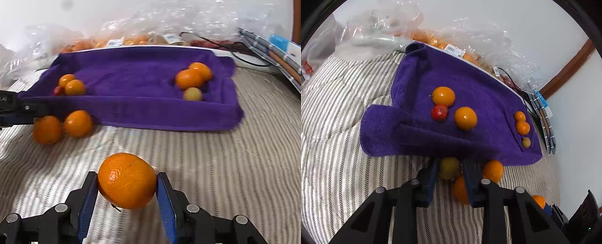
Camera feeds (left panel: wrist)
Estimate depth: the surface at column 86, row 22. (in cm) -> Maybe 46.7 centimeters.
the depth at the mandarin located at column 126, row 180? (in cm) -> Close to 10.0 centimeters.
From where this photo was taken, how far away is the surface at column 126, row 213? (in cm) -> Its depth is about 12.8 centimeters.
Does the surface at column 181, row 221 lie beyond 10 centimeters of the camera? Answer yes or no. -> no
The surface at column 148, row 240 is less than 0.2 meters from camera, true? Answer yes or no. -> yes
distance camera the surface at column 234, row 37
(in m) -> Its depth is about 0.343 meters.
